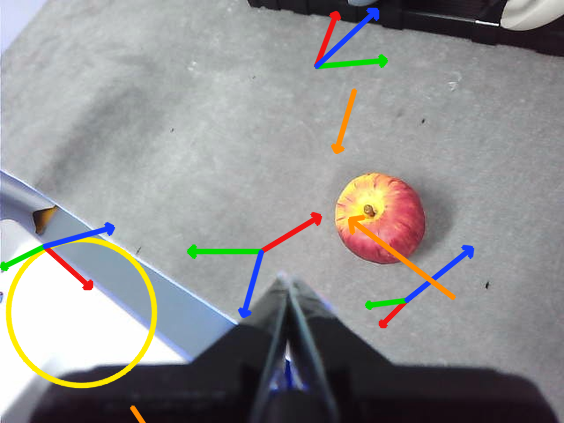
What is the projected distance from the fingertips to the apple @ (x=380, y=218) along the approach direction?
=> 6.4 in
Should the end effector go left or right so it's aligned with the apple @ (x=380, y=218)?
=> Right
